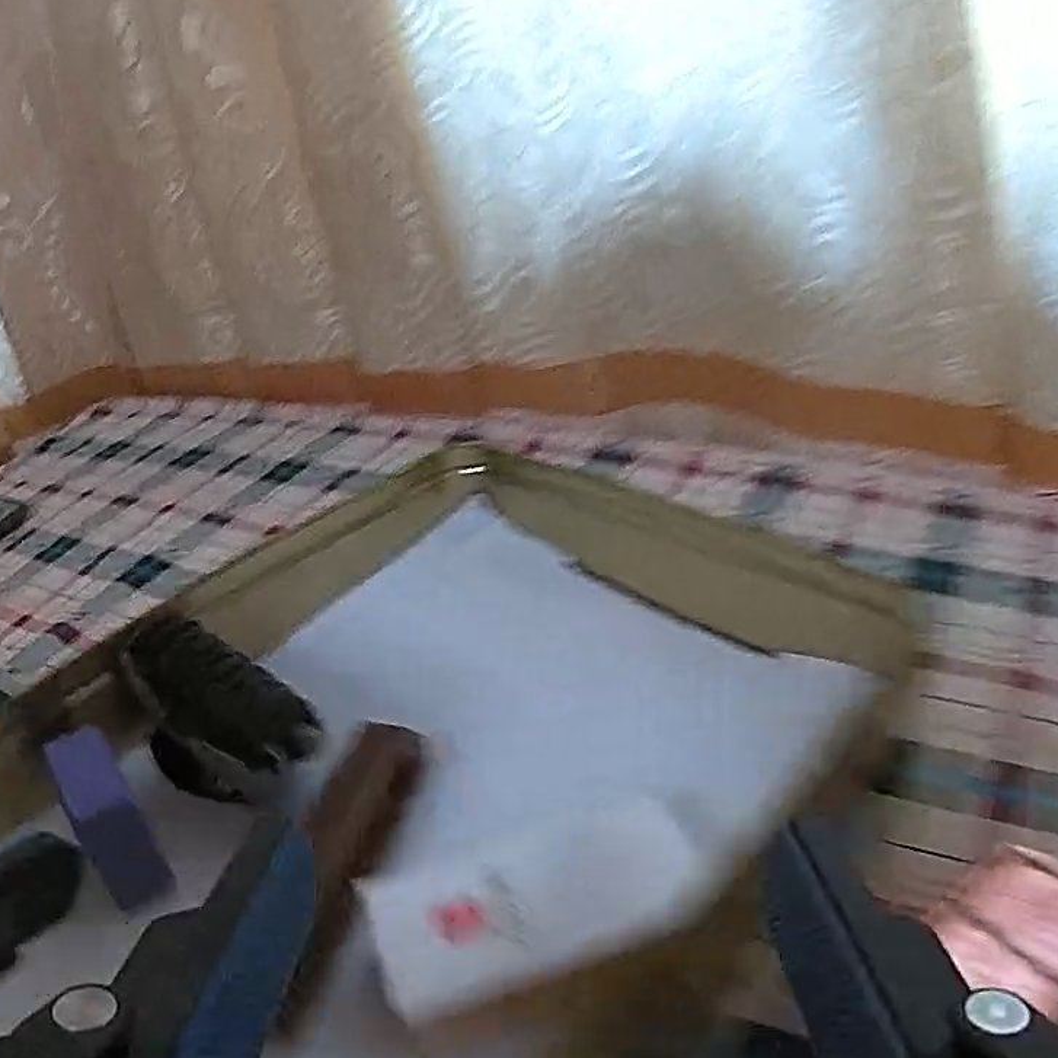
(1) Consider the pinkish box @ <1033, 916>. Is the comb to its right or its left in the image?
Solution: Left.
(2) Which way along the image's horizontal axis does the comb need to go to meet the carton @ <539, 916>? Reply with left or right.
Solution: Right.
